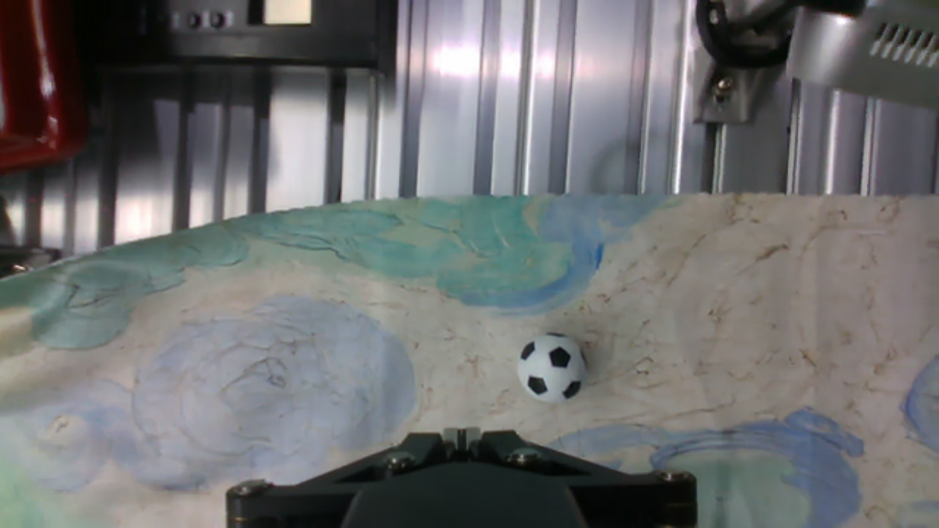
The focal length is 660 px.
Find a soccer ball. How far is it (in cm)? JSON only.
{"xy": [552, 361], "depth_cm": 31.7}
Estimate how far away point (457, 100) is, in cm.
34.7
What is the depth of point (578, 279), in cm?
34.7
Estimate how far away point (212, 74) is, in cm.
34.7
